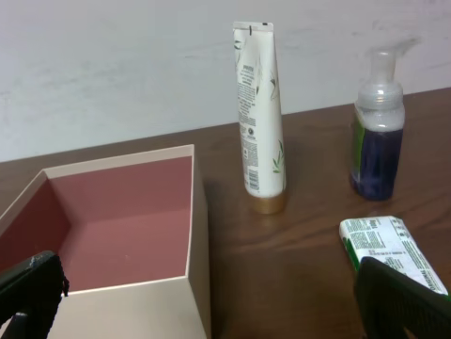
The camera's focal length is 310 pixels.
Query: An instruction says 'move ___ from the tube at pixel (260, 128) to reach the bottle at pixel (378, 128)' in the camera's view. Which word would make it wrong, right or left?
Result: left
Query: Measuring how far the tube is from the bottle at pixel (378, 128), with the tape's end hooked on the bottle at pixel (378, 128), which way does the tape run across the photo: right or left?
Result: left
